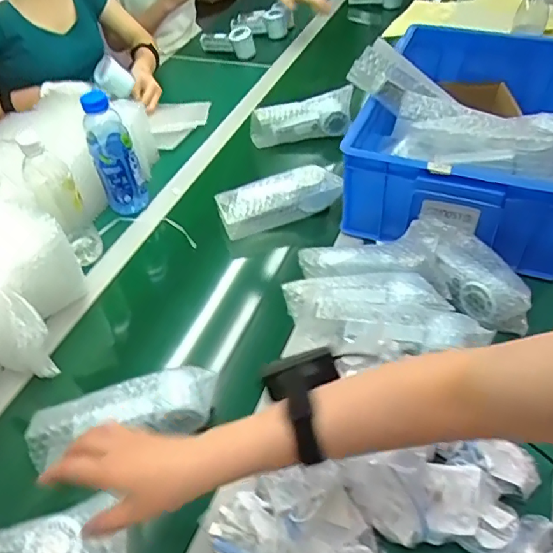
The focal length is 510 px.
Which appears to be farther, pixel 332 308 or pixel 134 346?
pixel 134 346

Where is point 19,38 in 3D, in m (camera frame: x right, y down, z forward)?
(-0.535, -0.495, 1.056)

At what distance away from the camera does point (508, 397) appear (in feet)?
1.110

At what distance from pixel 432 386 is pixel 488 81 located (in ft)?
2.686

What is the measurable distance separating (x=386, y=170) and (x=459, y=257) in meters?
0.158

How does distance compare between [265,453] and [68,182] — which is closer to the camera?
[265,453]

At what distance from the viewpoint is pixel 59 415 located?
561 mm

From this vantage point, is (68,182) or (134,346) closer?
(68,182)

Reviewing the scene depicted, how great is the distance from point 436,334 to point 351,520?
0.229 metres

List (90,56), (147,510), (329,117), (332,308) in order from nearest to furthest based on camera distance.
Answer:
(147,510) → (332,308) → (329,117) → (90,56)

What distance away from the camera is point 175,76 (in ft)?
4.693

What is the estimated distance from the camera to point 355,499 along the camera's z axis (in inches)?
20.22

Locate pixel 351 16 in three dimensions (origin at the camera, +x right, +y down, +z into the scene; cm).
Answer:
(23.7, -81.6, 159.1)

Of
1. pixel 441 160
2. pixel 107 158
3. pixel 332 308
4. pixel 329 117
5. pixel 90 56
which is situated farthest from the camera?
pixel 90 56

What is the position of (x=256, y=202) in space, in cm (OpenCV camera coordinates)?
(-3.3, -12.1, 83.0)

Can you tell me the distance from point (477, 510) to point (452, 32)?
778 millimetres

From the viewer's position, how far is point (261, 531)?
1.677 feet

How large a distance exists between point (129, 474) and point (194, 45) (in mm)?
1235

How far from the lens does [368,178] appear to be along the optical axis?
73.6cm

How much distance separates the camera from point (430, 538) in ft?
1.637

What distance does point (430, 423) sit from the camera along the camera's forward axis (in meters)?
0.374

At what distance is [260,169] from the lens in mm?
1038

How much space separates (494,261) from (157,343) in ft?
2.168
